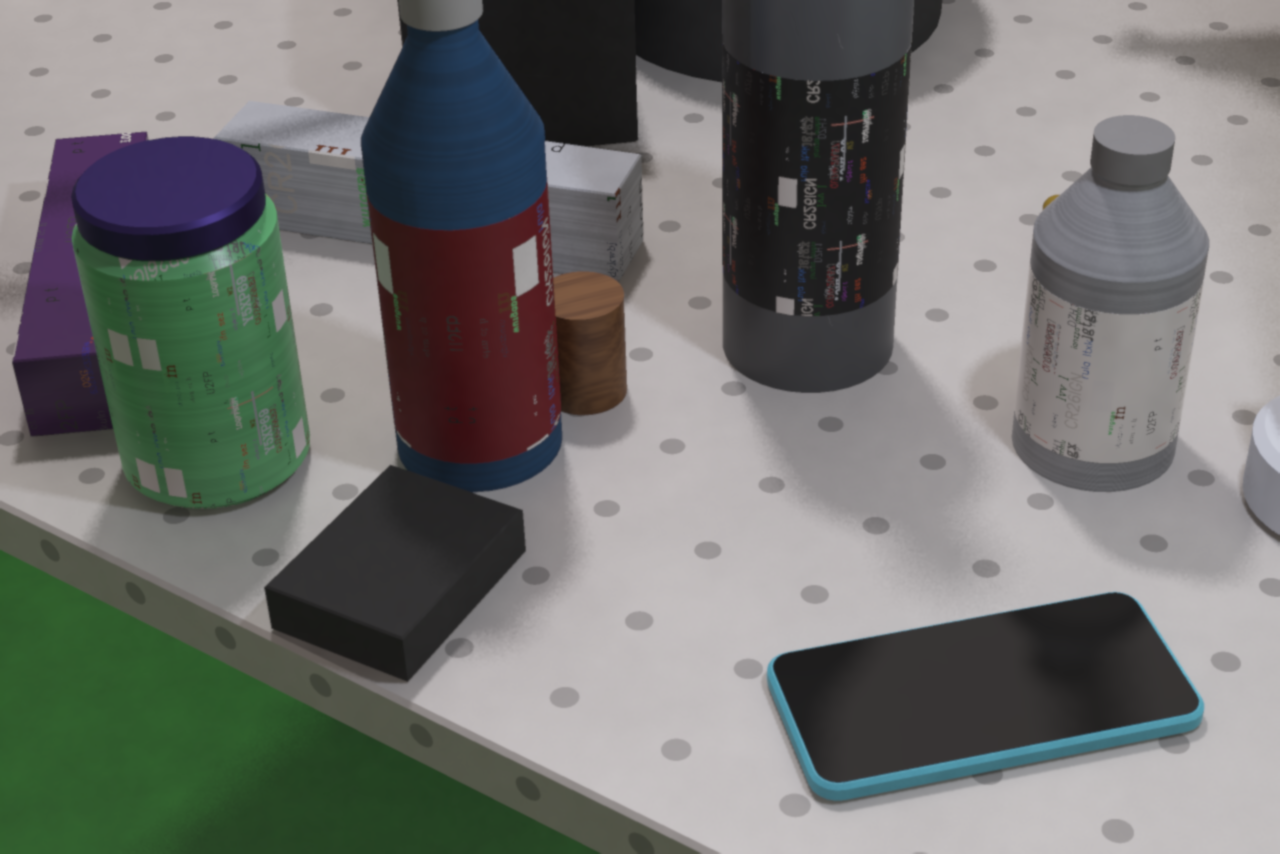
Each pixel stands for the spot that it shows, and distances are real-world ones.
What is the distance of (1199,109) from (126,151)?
569 mm

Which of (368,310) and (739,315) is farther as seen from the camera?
(368,310)

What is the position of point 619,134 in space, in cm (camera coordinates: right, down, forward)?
(-1.1, -15.0, 106.9)

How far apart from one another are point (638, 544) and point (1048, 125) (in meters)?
0.390

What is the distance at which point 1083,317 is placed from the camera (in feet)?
2.603

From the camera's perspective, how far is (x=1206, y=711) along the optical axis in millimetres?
740

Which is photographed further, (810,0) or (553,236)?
(553,236)

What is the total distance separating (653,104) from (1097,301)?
381mm

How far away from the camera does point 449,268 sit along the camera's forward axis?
0.783m

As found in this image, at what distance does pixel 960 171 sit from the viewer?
3.423 ft

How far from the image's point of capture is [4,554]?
2149mm

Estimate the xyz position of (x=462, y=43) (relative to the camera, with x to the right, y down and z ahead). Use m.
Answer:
(-0.064, -0.139, 0.754)

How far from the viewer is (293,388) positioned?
83.8 centimetres

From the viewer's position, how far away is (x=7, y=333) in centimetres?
94.9

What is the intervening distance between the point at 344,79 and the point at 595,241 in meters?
0.250

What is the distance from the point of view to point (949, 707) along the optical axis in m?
0.733

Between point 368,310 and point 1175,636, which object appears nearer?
point 1175,636

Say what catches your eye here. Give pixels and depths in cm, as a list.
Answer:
- cylinder (590, 342): 86.6 cm
- box (396, 571): 77.7 cm
